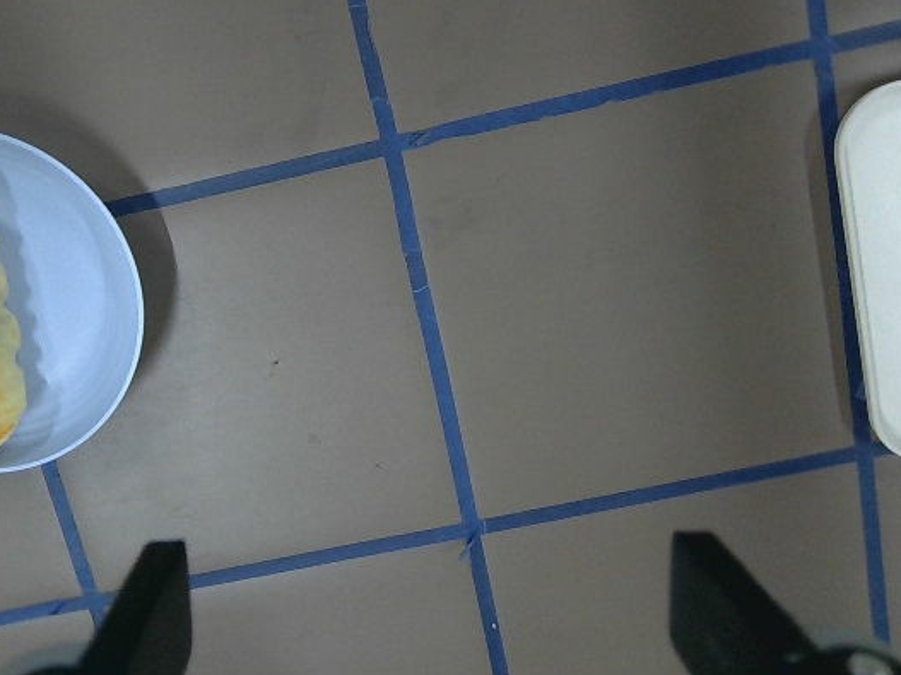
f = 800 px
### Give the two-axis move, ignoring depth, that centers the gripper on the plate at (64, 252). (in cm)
left 18.8 cm, up 3.4 cm

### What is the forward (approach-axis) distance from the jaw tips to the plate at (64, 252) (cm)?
approx. 30.5 cm

